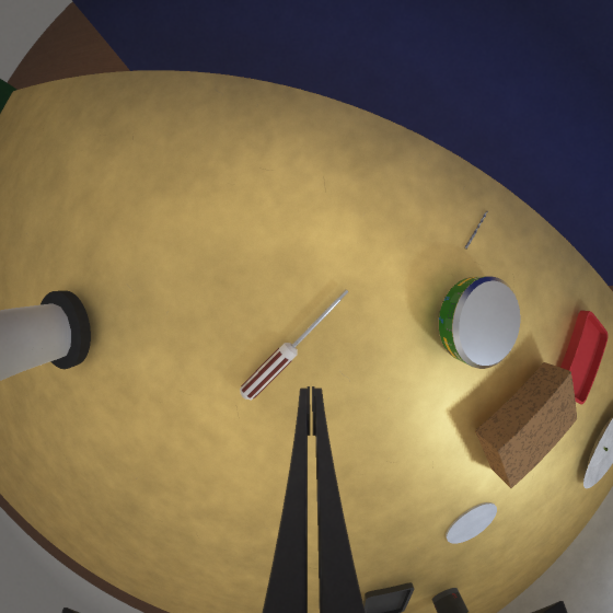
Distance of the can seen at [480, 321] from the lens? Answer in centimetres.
20.3 cm
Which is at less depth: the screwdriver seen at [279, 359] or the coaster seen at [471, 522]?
the screwdriver
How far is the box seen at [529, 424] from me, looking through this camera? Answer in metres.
0.199 m
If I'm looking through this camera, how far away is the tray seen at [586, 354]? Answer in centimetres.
24.4 cm
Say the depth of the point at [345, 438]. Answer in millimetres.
245 mm
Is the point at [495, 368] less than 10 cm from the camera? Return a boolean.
false
